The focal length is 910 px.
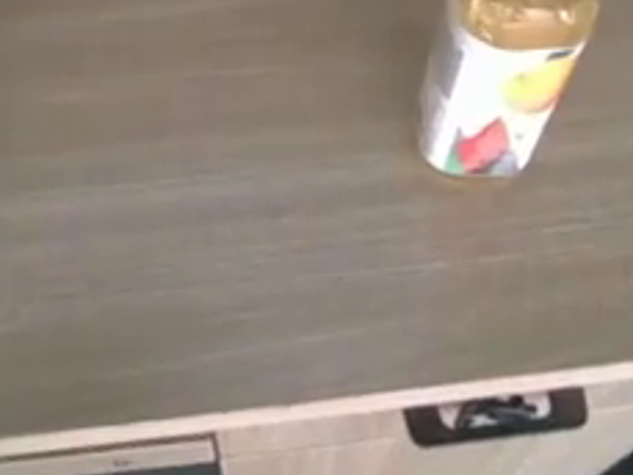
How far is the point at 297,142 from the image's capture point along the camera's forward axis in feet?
1.690

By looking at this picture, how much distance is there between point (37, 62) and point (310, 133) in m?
0.174

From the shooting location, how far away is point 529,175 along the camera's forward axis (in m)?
0.513

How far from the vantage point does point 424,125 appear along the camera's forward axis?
489 mm

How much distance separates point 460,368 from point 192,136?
193 mm

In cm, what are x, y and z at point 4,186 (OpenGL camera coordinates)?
(-17.4, 2.9, -49.2)

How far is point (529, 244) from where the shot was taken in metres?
0.493

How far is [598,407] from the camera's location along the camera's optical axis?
0.574 m

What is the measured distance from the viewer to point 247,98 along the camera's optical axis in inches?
20.79

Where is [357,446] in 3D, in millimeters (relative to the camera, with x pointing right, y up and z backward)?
(25, -133, -605)

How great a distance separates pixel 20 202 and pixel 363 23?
234 mm

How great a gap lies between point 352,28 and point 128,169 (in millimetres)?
165

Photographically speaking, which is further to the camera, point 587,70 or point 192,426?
point 587,70

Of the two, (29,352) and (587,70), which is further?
(587,70)

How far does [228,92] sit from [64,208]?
0.118 m

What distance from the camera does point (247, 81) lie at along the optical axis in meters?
0.534

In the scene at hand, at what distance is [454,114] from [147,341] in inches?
7.44

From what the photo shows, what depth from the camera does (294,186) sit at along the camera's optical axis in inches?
19.74

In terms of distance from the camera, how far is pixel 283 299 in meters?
0.469

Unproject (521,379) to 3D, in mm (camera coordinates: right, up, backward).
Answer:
(97, -68, -459)
